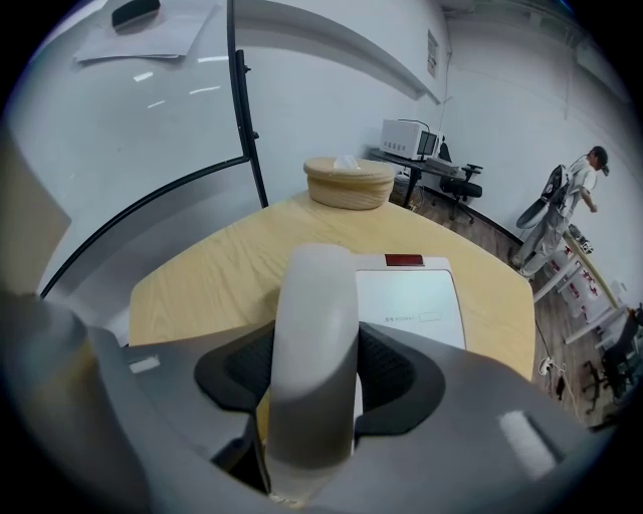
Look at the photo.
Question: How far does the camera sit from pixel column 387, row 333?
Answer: Roughly 2.9 inches from the viewpoint.

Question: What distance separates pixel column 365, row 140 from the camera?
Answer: 41.8 inches from the camera.

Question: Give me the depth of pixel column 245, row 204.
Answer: Looks like 29.1 inches.

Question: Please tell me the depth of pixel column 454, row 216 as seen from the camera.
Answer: Approximately 72.1 inches.

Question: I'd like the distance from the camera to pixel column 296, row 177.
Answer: Around 34.7 inches.

